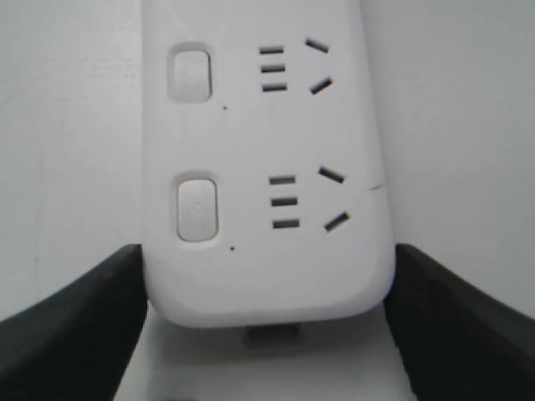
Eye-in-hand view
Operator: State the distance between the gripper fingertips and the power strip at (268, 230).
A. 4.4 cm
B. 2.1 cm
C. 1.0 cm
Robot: B. 2.1 cm
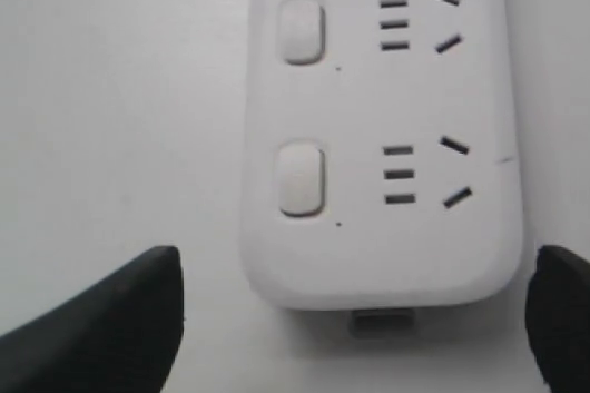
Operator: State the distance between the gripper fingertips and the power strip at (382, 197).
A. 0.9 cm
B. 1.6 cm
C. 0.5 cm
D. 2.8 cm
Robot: D. 2.8 cm
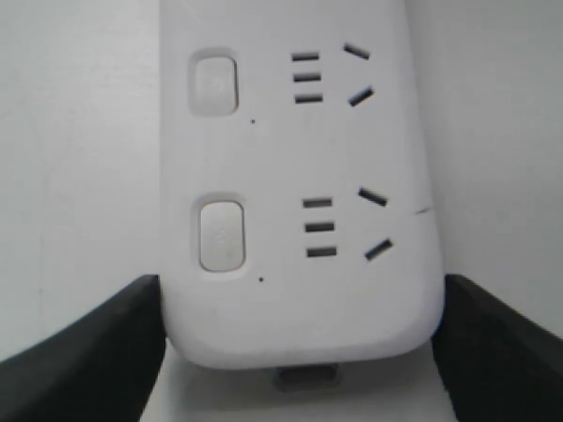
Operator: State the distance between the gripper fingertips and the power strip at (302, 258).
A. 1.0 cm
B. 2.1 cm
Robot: B. 2.1 cm
